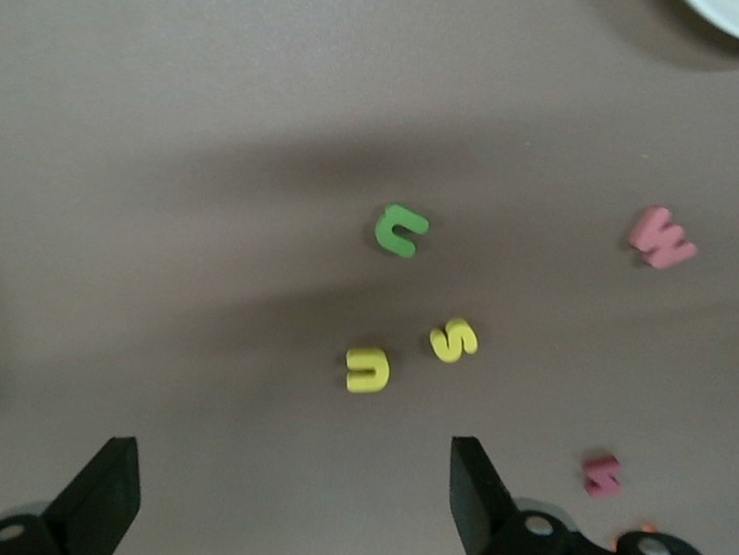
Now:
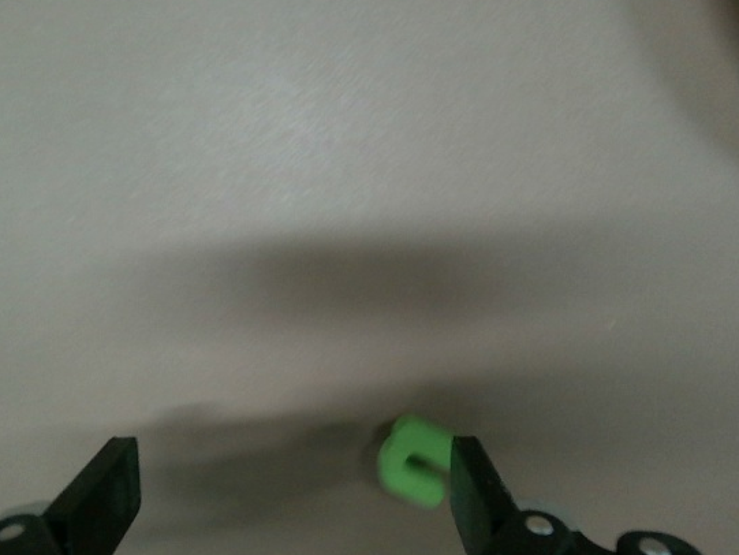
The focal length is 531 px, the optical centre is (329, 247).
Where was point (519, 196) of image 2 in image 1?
[475, 50]
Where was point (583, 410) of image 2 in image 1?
[506, 197]
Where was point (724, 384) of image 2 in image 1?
[595, 181]
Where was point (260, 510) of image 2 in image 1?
[296, 262]
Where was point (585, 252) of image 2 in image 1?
[515, 91]
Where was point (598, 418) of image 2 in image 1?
[515, 203]
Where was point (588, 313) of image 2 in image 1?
[514, 133]
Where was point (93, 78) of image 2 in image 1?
out of view
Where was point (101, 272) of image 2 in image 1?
[190, 99]
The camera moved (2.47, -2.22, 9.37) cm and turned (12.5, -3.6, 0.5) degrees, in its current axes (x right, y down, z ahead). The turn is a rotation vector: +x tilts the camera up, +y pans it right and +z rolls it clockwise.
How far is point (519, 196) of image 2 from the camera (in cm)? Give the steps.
In image 1: (475, 50)
Lens distortion: small
Corrected for the turn = (475, 50) rotated by (-12.5, 3.6, -0.5) degrees = (501, 170)
Shift in y = 170 − 196 = -26 px
Pixels from centre = 170 − 247 = -77 px
Depth = (focal length × move down − pixels from centre × move ahead) / shift = (531 × (-2.22) − (-77) × 9.37) / (-26) = (-1178.82 − (-721.49)) / (-26) = -457.33 / (-26) = 17.6 cm
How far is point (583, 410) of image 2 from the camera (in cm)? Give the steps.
In image 1: (506, 197)
Lens distortion: small
Corrected for the turn = (506, 197) rotated by (-12.5, 3.6, -0.5) degrees = (545, 312)
Shift in y = 312 − 410 = -98 px
Pixels from centre = 312 − 247 = 65 px
Depth = (focal length × move down − pixels from centre × move ahead) / shift = (531 × (-2.22) − 65 × 9.37) / (-98) = (-1178.82 − 609.05) / (-98) = -1787.87 / (-98) = 18.2 cm
